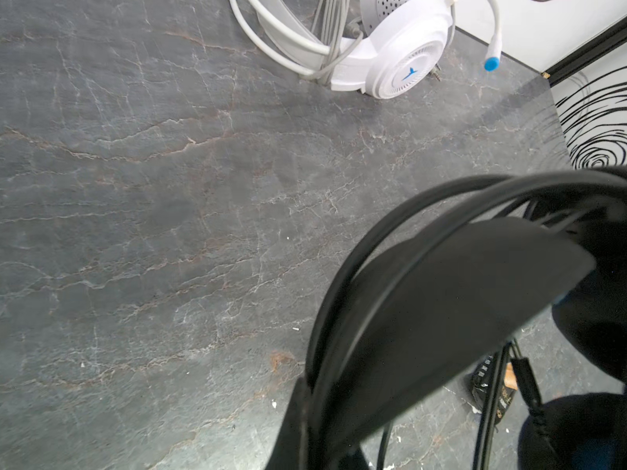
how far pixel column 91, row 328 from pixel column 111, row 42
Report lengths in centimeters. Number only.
19.7
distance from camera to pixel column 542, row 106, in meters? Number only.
0.519
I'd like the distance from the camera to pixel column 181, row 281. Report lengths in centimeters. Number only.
18.9
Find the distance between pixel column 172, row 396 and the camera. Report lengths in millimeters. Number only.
173
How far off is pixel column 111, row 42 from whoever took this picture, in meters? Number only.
0.205
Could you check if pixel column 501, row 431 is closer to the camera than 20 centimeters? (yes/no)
No
